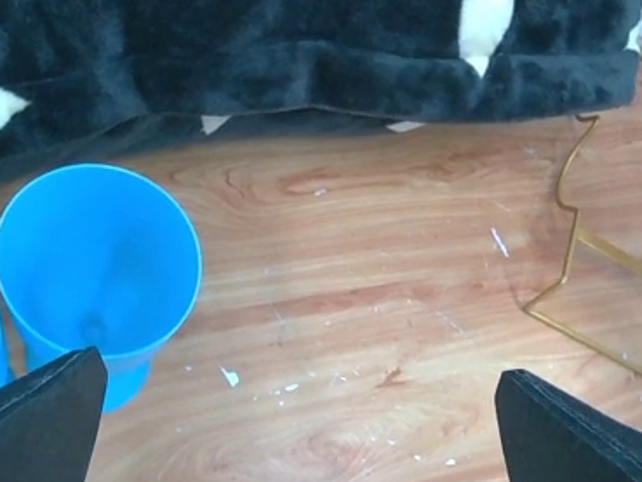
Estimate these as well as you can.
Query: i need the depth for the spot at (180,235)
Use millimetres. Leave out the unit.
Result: 299
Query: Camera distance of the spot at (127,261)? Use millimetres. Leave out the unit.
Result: 341
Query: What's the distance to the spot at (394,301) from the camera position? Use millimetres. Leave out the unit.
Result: 506
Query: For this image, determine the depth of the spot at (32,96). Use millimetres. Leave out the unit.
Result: 325
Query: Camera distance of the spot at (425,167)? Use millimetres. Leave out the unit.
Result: 566
